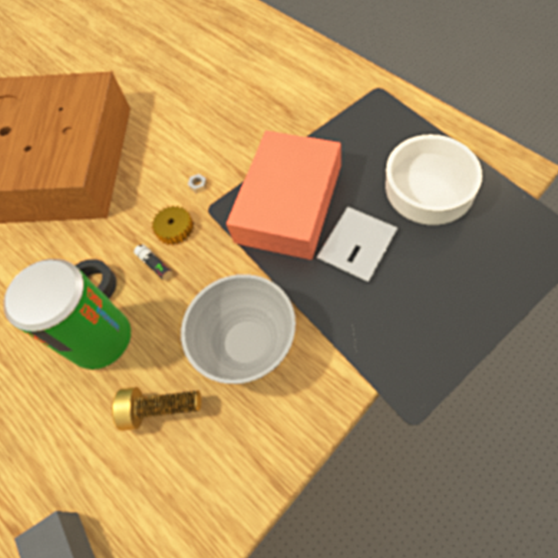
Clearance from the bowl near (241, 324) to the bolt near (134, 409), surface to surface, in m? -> 0.019 m
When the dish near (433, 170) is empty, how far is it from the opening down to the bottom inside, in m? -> 0.027 m
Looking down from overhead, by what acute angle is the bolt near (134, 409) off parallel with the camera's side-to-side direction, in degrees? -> 4°
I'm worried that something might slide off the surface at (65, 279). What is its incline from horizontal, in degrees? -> 0°
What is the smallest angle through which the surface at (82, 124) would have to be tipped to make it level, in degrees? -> 0°
